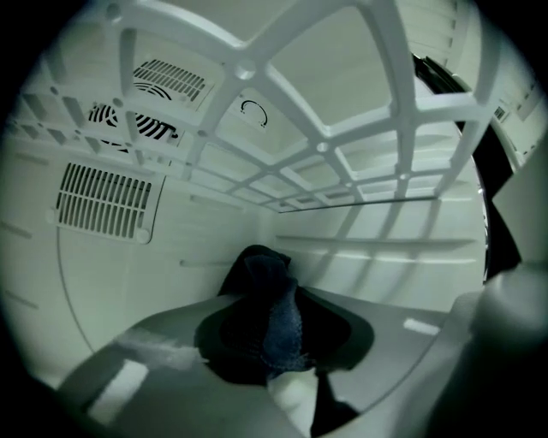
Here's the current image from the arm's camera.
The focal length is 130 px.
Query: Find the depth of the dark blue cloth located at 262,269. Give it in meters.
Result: It's about 0.097 m away.
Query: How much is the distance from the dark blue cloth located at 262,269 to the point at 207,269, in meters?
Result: That's roughly 0.060 m.
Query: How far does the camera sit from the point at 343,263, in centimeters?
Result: 9.0 cm.
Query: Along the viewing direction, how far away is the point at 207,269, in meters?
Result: Depth: 0.113 m.
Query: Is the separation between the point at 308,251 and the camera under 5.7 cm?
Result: No
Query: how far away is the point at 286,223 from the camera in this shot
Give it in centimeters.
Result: Close to 13.8 cm.
